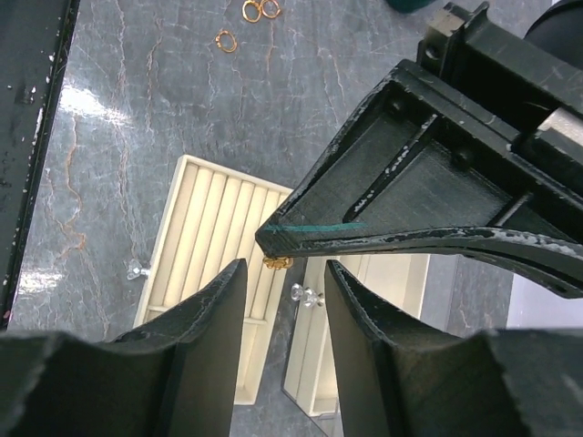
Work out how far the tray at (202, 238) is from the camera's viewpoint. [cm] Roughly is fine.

Around 35 centimeters

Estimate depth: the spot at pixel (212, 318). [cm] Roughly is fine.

Around 9 centimeters

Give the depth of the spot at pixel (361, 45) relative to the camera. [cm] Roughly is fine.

Around 45 centimeters

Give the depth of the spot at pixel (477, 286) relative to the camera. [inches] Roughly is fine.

Around 23 inches

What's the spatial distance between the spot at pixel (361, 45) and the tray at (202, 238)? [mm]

Around 316 millimeters

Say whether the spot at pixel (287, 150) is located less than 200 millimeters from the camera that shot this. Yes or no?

No

